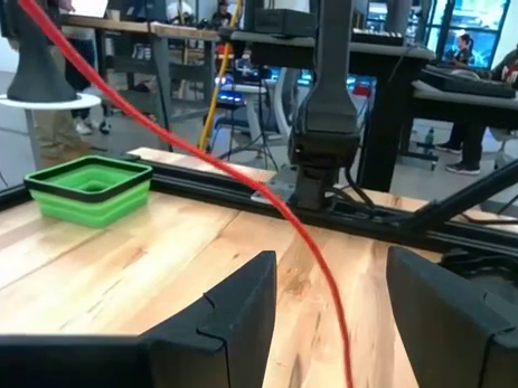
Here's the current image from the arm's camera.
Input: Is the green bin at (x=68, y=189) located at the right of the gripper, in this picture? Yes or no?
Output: no
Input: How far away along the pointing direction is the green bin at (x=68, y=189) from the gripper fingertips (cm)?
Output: 30.4
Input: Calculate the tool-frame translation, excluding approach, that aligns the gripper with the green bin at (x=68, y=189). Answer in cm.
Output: left by 27.9, down by 7.2
